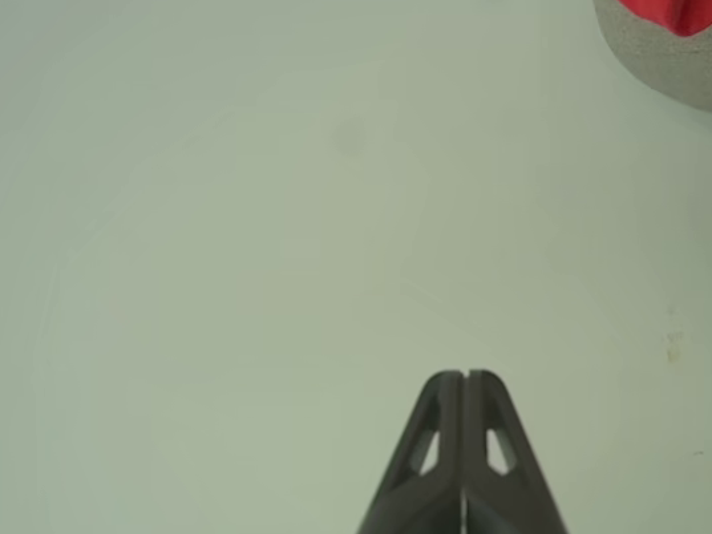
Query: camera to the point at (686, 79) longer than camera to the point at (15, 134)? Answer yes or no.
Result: no
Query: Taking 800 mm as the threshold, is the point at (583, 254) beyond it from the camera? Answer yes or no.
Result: no
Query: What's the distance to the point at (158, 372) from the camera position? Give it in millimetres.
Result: 606 mm
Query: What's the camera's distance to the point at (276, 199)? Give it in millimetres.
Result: 562 mm
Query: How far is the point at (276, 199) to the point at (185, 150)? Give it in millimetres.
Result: 74 mm
